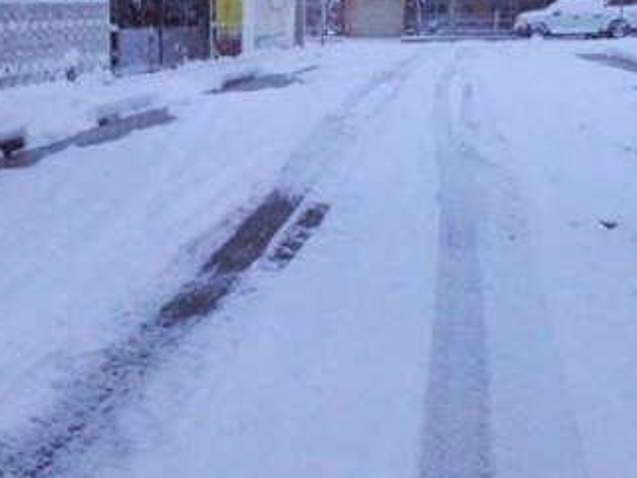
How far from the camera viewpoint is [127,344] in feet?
16.0

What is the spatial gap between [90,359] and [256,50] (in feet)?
99.7

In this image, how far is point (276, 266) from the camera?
6334 mm

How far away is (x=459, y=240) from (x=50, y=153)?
5935 mm

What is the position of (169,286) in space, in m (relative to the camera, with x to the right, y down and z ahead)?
(-0.95, 0.30, 5.86)

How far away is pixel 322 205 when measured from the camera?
8268 mm

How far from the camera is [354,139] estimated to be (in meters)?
12.1

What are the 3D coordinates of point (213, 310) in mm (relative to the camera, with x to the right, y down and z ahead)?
(-620, 413, 5434)

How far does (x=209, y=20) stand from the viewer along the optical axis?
89.4ft

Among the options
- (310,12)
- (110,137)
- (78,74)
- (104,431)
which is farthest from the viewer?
(310,12)

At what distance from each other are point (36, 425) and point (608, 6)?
5187cm

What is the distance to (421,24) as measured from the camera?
60.0m

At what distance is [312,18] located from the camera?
63406 millimetres

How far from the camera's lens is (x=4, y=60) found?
667 inches

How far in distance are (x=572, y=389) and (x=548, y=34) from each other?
50623 mm

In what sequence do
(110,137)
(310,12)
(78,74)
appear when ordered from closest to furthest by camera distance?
(110,137), (78,74), (310,12)

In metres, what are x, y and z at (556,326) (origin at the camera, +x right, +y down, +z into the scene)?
(1.30, 0.47, 5.30)

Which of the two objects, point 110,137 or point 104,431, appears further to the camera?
point 110,137

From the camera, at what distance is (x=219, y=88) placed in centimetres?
1985

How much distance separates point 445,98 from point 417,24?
46.1 m

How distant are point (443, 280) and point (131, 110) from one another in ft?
34.5
